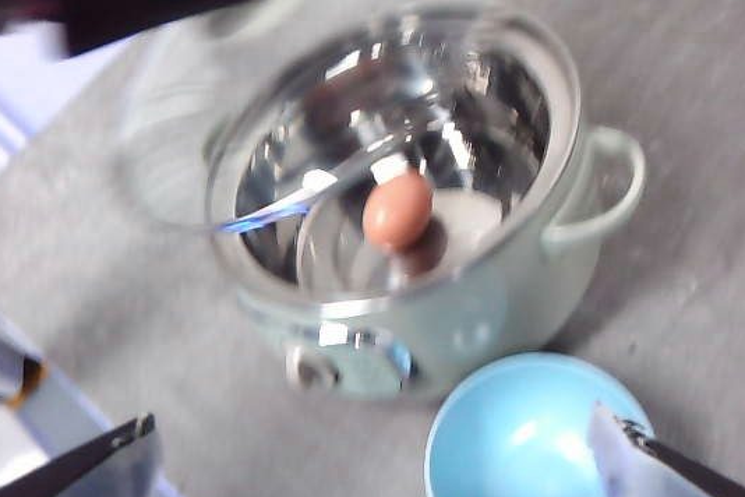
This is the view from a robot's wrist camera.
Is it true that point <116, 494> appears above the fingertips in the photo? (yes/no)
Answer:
No
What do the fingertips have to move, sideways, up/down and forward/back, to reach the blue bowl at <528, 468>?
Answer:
Right by 8.8cm, down by 15.2cm, forward by 20.1cm
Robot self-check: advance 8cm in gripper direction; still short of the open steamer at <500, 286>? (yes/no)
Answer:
Yes
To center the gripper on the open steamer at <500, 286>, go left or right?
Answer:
Right
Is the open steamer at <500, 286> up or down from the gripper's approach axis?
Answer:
Down
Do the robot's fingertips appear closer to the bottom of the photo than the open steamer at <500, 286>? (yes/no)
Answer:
Yes
